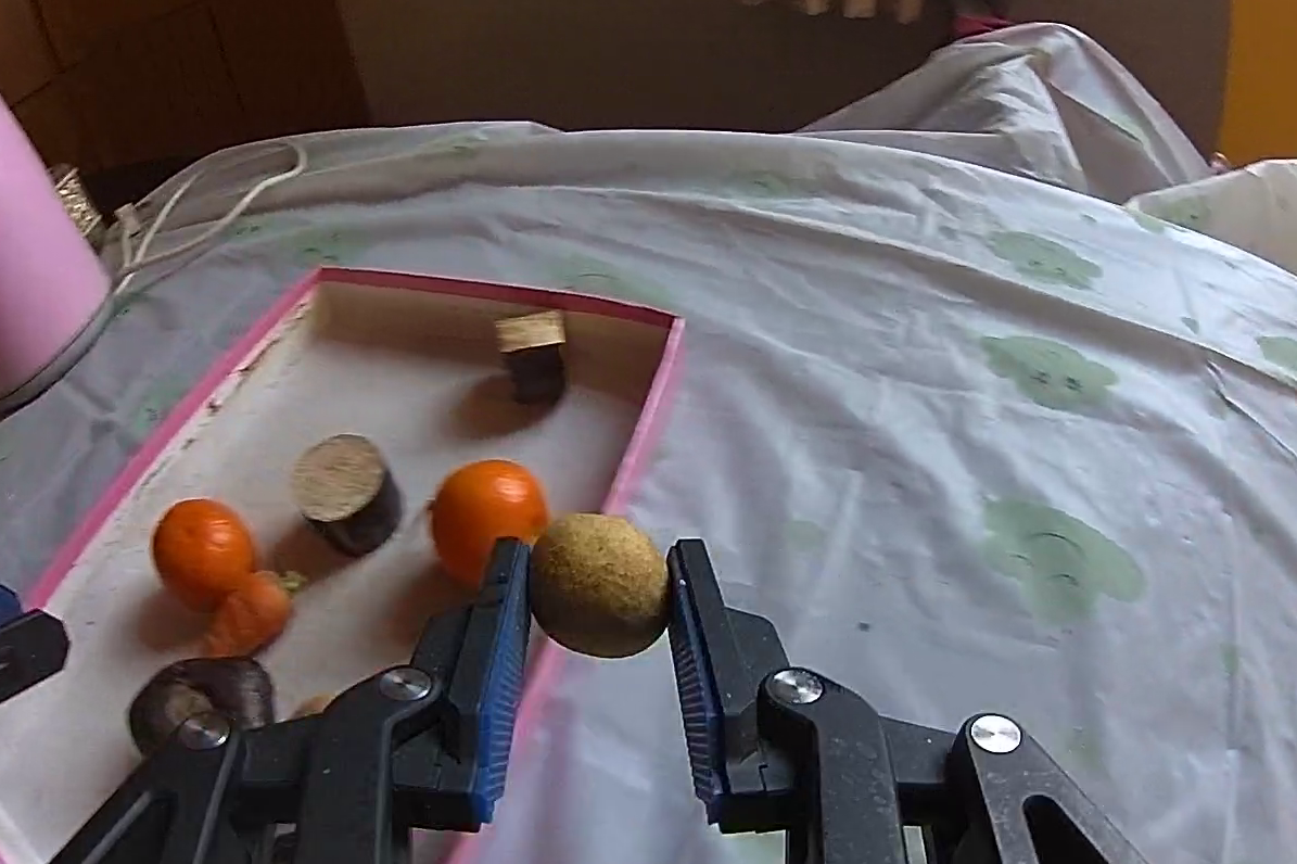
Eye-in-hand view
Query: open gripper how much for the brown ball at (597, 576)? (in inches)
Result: around 0.9 in
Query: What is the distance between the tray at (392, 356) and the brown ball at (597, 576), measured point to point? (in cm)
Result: around 21.8 cm
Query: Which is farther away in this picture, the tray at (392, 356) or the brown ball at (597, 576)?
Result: the tray
